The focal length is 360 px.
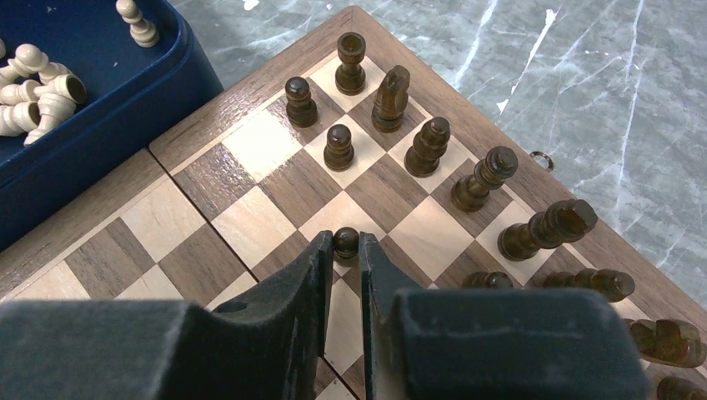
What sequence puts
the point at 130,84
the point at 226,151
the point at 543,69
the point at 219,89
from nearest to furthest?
the point at 130,84 < the point at 226,151 < the point at 219,89 < the point at 543,69

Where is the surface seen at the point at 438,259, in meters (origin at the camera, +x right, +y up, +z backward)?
(0.037, -0.029, -0.171)

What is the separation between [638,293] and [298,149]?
7.03 inches

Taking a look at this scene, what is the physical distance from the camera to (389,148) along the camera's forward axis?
0.613 ft

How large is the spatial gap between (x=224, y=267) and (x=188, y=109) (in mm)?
86

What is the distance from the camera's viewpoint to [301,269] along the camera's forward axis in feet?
0.34

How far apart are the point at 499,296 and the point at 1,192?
196 mm

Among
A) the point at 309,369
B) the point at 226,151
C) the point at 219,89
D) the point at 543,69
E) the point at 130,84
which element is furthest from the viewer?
the point at 543,69

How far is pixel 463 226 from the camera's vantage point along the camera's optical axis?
176 millimetres

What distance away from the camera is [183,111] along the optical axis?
186mm

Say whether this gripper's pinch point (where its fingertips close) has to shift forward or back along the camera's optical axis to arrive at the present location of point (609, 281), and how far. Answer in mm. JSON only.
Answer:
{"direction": "back", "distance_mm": 18}

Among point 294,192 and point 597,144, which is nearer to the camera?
point 294,192

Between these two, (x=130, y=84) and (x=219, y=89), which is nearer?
(x=130, y=84)

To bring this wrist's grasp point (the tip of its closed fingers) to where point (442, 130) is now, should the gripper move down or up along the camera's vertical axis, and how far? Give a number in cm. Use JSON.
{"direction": "up", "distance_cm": 4.6}

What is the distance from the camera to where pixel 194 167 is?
0.589 ft

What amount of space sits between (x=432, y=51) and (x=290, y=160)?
0.410ft

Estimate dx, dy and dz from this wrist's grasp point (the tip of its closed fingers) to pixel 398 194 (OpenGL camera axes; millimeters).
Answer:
(24, 21, -30)

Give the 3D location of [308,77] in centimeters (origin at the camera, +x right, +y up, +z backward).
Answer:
(-2.8, 6.6, -19.8)

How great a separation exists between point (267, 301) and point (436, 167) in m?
0.12

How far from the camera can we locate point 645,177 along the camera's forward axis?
0.705 feet

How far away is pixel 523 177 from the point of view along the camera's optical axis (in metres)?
0.18

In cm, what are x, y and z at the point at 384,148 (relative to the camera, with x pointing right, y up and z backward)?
(1.3, 2.6, -18.7)

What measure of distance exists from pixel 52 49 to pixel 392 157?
224mm

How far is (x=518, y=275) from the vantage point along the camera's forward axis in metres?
0.17

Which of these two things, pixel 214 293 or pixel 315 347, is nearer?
pixel 315 347

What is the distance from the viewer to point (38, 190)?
0.16m

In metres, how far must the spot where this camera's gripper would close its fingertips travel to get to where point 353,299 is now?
0.03
